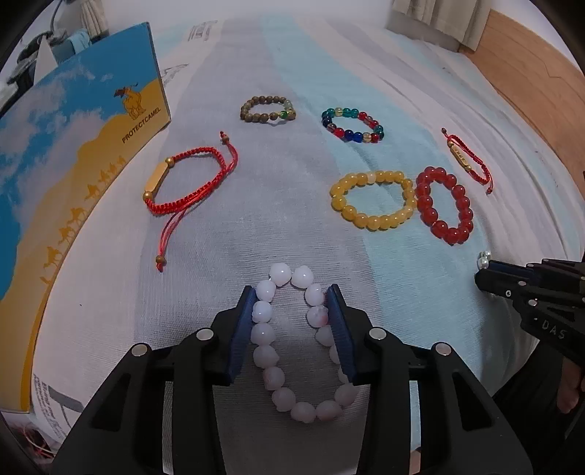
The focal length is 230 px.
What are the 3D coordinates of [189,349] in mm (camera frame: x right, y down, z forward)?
(-35, 39, 67)

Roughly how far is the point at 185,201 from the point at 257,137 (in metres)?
0.088

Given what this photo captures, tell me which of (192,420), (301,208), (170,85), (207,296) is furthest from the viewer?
(170,85)

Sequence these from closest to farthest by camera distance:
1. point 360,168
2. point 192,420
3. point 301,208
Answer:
point 192,420
point 301,208
point 360,168

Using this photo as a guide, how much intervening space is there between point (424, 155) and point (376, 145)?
0.190 ft

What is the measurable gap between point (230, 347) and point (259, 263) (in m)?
0.061

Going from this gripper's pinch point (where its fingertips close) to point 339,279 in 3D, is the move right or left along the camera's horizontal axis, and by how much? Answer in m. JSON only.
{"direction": "right", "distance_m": 0.029}

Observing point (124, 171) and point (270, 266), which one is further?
point (124, 171)

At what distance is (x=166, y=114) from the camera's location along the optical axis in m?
0.180

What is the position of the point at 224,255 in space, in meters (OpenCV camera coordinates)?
(-0.038, 0.009, 0.126)

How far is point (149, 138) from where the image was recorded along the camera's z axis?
0.172 m

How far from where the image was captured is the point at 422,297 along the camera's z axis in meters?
0.126

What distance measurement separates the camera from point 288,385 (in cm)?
9.6

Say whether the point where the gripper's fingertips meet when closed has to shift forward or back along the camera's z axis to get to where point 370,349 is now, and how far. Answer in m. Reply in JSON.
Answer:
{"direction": "back", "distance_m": 0.060}

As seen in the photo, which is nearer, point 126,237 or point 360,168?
point 126,237

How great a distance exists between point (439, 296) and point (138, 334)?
0.192 m

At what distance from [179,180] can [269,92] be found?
0.570ft

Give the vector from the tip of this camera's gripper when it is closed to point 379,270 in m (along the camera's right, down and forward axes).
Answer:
(0.057, -0.015, 0.003)

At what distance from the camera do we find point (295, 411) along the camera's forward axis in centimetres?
8.7

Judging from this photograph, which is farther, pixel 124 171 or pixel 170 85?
pixel 170 85

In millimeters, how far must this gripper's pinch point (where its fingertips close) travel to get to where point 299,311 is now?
16

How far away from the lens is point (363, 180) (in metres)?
0.164

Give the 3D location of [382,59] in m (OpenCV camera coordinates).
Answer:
(0.265, -0.519, 0.447)

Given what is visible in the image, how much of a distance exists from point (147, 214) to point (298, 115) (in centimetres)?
16.8

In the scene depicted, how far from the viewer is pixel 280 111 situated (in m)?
0.205

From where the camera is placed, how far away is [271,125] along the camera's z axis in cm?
19.0

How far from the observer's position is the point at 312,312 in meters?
0.114
